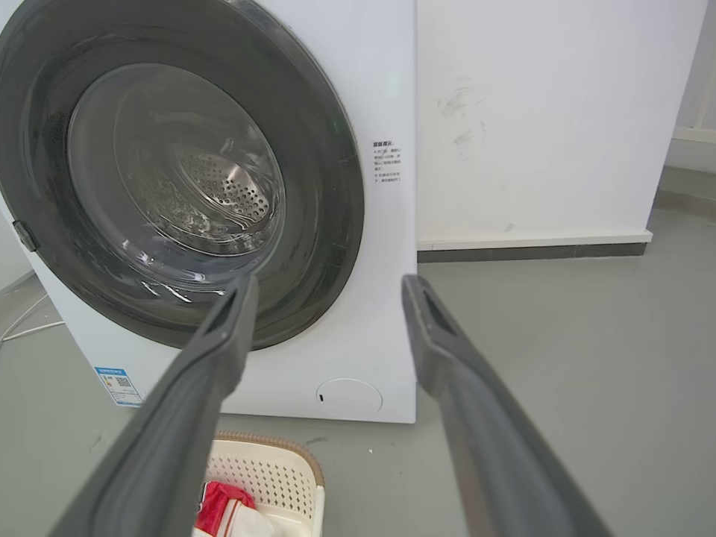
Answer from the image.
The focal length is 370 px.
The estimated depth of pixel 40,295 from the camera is 118.7 cm.
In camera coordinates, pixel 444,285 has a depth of 106.3 cm.
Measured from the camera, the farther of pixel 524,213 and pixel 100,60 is pixel 524,213.
